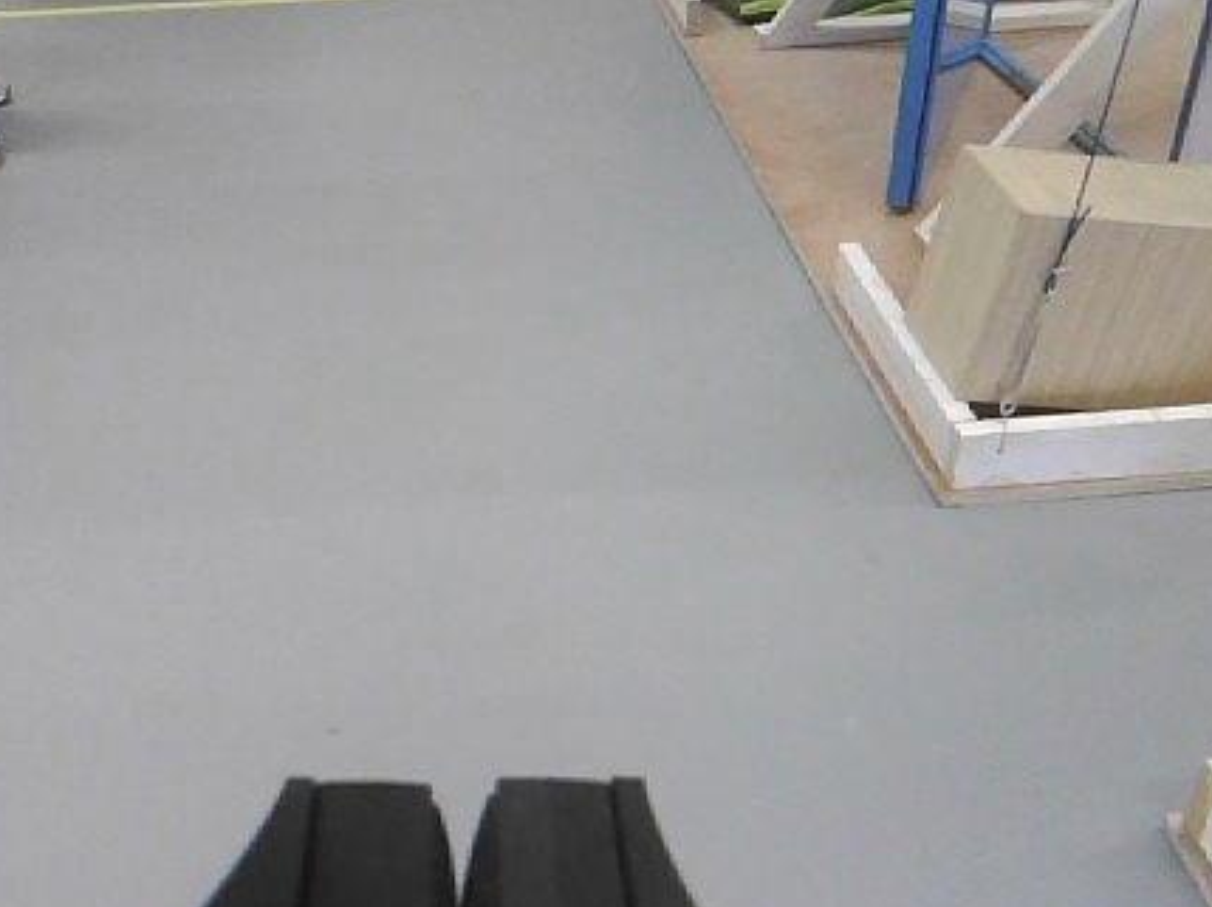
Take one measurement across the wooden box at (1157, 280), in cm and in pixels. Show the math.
Physical size ≈ 29.7 cm
Edge pixels: (1147, 406), (1168, 164)
Apparent size = √((1168 − 1147)² + (406 − 164)²) = 243 px
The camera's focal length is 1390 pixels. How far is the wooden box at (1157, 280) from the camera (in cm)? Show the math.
Depth = focal length × physical size ÷ apparent size = 1390 × 29.7 ÷ 243 = 169.9 cm
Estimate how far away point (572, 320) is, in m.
2.137
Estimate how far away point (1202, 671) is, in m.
1.428
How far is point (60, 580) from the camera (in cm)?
165.8
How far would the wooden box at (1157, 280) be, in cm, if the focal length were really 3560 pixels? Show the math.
Depth = focal length × physical size ÷ apparent size = 3560 × 29.7 ÷ 243 = 435.1 cm
